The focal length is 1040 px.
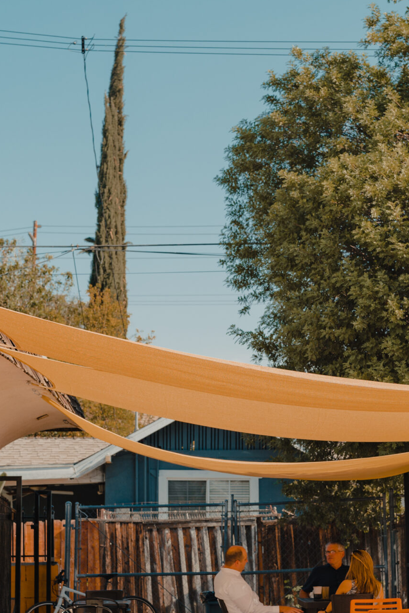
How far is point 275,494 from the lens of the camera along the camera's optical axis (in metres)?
20.0

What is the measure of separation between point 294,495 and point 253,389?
8.74 metres

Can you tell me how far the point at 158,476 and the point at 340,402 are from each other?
15.3m

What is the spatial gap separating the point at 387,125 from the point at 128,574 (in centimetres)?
649

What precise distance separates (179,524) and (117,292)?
20514mm

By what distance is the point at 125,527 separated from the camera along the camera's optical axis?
16452 millimetres

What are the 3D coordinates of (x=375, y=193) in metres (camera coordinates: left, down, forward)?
(-2.05, -1.34, 12.58)

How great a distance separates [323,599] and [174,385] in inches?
197

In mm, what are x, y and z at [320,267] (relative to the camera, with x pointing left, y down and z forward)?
(-1456, -483, 13114)

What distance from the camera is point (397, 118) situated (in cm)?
1325

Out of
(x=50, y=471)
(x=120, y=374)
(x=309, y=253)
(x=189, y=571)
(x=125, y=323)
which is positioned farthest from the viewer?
(x=125, y=323)

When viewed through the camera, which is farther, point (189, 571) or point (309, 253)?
point (189, 571)

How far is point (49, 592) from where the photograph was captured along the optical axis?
12.3 m

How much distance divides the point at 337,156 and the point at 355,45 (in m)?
1.94

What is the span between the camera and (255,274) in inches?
598

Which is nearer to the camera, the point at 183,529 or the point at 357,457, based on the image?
the point at 357,457

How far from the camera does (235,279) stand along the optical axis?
15.4 metres

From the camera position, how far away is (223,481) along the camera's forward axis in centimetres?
2064

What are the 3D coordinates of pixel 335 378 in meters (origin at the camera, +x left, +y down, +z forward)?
(-0.75, 0.41, 5.92)

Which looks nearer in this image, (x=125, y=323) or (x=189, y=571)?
(x=189, y=571)

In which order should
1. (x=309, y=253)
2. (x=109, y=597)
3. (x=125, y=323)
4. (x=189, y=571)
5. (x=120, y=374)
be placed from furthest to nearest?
(x=125, y=323), (x=189, y=571), (x=309, y=253), (x=109, y=597), (x=120, y=374)

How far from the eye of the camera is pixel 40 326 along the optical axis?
5.05 metres

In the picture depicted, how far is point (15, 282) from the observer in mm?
34610
